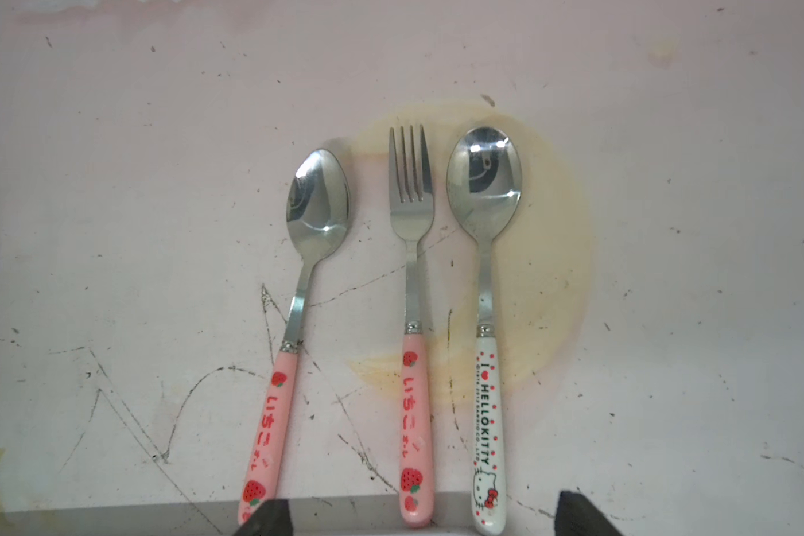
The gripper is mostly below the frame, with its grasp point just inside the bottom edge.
With respect to the gripper tips, the lateral displacement of the pink-handled spoon at pixel [319, 202] is five centimetres to the left.
In the eye-in-hand camera, the up/down gap between the gripper's aim and the pink-handled spoon at pixel [319, 202] is four centimetres up.
